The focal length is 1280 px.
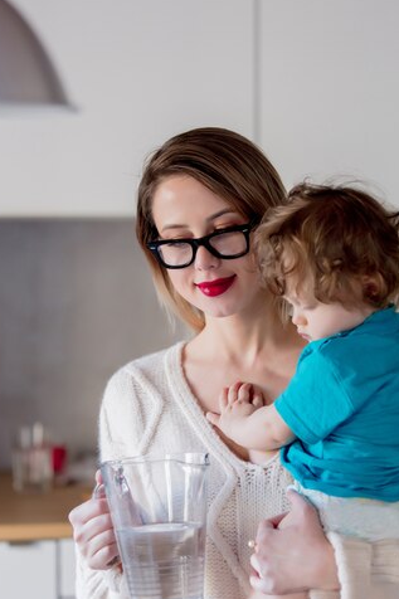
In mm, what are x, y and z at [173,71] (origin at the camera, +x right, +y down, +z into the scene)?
(-59, -506, 2838)

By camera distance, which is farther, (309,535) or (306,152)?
(306,152)

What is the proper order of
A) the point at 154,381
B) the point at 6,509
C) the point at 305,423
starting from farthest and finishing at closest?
the point at 6,509 → the point at 154,381 → the point at 305,423

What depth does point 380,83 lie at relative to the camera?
2.89 meters

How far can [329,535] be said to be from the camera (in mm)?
1300

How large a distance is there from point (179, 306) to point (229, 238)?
0.78ft

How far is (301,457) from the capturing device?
132 centimetres

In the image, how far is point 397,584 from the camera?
1306mm

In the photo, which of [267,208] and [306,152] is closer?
[267,208]

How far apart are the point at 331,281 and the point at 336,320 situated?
55 mm

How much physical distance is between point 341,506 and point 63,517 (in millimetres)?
1432

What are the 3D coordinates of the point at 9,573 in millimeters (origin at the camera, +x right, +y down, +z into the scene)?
(-380, 548, 2584)

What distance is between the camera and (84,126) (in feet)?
9.28

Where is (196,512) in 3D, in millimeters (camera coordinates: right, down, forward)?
(-2, 209, 1263)

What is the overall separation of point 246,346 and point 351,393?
0.31 metres

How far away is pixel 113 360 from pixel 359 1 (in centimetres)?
106

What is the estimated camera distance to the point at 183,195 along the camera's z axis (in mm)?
1442

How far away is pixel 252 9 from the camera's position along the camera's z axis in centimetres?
286

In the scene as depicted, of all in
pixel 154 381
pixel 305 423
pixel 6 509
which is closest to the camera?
pixel 305 423

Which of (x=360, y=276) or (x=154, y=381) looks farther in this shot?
(x=154, y=381)

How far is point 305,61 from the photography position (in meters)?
2.87

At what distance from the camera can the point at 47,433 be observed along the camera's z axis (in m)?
3.19

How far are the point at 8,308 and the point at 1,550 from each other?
2.58 feet
